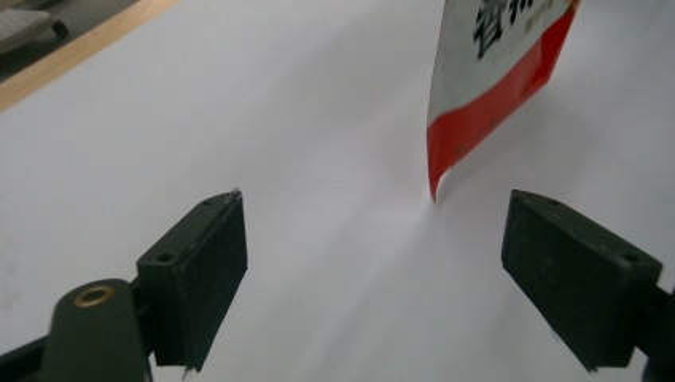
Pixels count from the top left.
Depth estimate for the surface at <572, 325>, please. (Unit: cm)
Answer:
About 7.6 cm.
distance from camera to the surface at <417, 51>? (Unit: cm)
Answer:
About 28.8 cm.
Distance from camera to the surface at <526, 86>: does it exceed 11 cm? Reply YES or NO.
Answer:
YES.
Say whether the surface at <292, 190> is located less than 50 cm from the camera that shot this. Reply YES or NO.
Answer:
YES.
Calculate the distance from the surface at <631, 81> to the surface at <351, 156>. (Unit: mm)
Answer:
About 209 mm.
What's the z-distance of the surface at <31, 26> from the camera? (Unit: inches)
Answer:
About 54.4 in.
